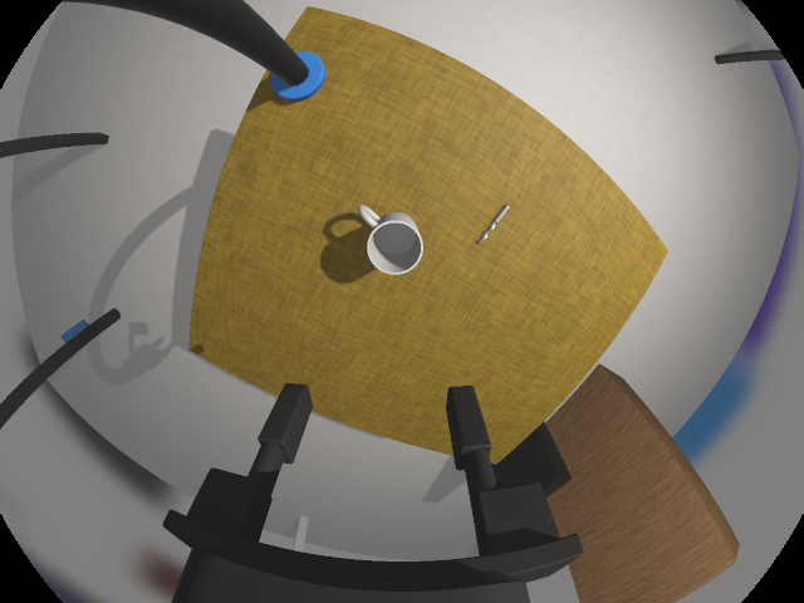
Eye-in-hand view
Operator: Quick check: fingertips to the mug at pixel (392, 241), along the approach axis, how far? In inches, please.
Robot: 15.0 inches.
Operator: Quick check: fingertips to the surface at (506, 161), along the approach axis, how far? In inches, please.
Robot: 15.2 inches.
Operator: Quick check: fingertips to the drill bit at pixel (495, 221), along the approach axis, how far? In inches, please.
Robot: 15.0 inches.
Operator: Quick check: fingertips to the surface at (417, 113), along the approach axis, how far? In inches, please.
Robot: 15.0 inches.
Operator: Quick check: fingertips to the surface at (352, 255), along the approach axis, how far? In inches, please.
Robot: 15.1 inches.
Operator: left/right distance from the fingertips to the drill bit at pixel (495, 221)
In inches, please.
Robot: Something like 6.5 inches to the right.
Operator: Which direction, left or right, aligns the end effector with the surface at (352, 255)?
Robot: That's left.
